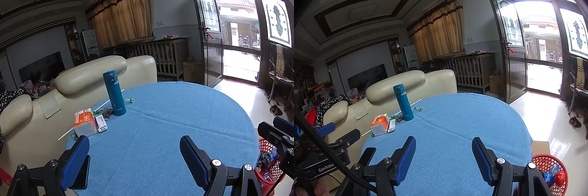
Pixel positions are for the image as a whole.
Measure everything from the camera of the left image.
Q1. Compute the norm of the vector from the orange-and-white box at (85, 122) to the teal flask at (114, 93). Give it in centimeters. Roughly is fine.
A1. I'd say 18 centimeters.

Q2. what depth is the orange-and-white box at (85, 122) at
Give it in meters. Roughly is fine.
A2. Approximately 0.49 meters.

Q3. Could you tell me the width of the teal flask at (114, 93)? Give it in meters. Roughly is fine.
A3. I'd put it at 0.06 meters.

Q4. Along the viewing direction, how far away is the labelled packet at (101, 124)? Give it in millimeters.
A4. The camera is 554 millimeters from the labelled packet at (101, 124).

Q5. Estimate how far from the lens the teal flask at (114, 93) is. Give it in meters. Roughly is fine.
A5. I'd estimate 0.57 meters.

